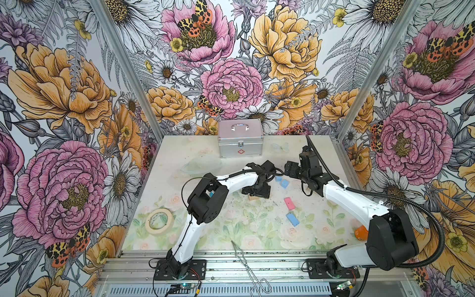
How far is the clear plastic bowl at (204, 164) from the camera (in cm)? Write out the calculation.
Endpoints: (184, 164), (225, 164)
True size ≈ 23.6 cm
Size in the image = 225 - 184 = 41 px
Focal length ≈ 190 px
Distance from the camera = focal length * true size / size in the image = 190 * 23.6 / 41 = 109.4 cm
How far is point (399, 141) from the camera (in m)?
0.818
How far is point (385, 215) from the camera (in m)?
0.462
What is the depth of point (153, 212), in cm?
87.6
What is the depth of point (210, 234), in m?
0.846
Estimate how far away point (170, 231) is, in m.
0.844
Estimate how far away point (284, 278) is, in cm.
74.6
